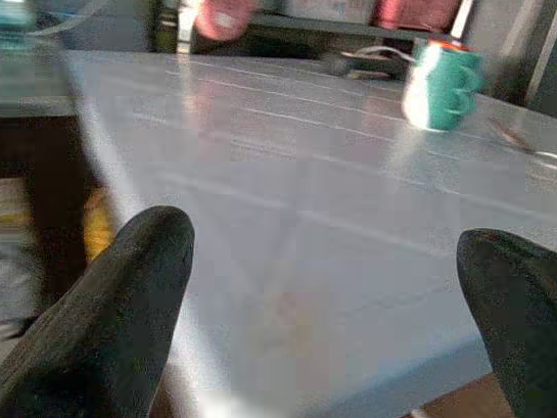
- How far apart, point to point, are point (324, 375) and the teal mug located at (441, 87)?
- 0.410 m.
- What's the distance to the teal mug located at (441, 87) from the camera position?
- 0.466 m.
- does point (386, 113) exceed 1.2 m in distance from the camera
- No.
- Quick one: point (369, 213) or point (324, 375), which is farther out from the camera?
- Point (369, 213).
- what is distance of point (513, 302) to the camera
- 0.076 m.
